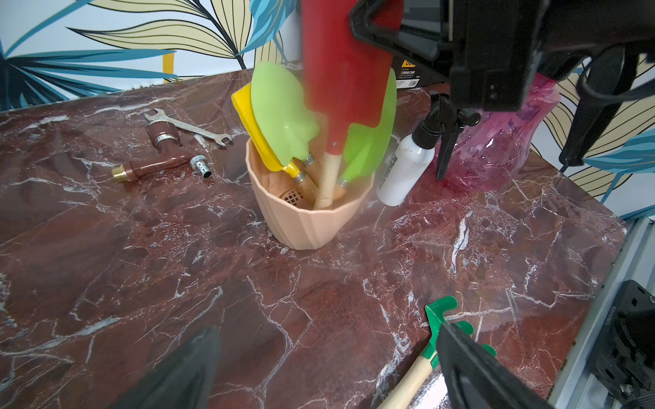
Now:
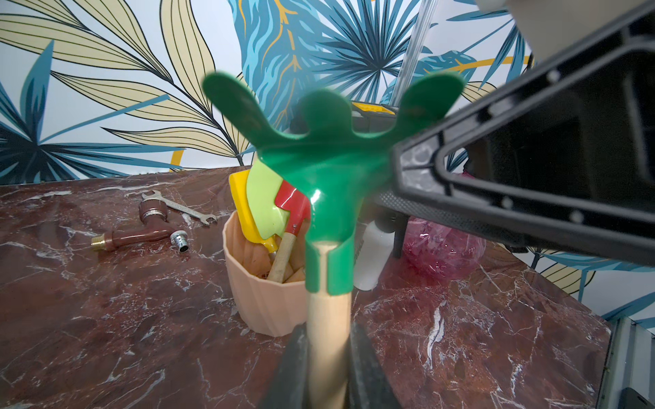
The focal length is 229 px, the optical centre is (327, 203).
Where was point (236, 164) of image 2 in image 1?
[238, 67]
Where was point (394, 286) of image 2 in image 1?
[421, 200]
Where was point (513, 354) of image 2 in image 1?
[530, 257]
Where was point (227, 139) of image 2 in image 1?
[221, 33]
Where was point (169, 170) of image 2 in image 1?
[164, 81]
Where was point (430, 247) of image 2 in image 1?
[462, 158]
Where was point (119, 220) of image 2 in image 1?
[131, 146]
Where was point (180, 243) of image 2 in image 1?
[202, 169]
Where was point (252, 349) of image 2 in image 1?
[294, 265]
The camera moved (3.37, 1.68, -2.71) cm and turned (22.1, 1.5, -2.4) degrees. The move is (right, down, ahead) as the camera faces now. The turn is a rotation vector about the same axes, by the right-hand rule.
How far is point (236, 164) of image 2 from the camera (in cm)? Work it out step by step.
Same point in image 1: (238, 67)
Lens distortion: small, but non-square pixels can throw off triangulation
Estimated depth ≈ 62.7 cm
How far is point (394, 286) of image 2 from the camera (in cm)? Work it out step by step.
Same point in image 1: (421, 200)
Lens distortion: small
Corrected for the turn = (421, 200) rotated by (-22.1, -1.5, 2.4) degrees = (419, 296)
Shift in x = 419 − 394 = 25 px
Pixels from centre = 419 − 327 = 92 px
Depth = (focal length × move right − pixels from centre × move ahead) / shift = (229 × 3.37 − 92 × (-2.71)) / 25 = (771.73 − (-249.32)) / 25 = 1021.05 / 25 = 40.8 cm
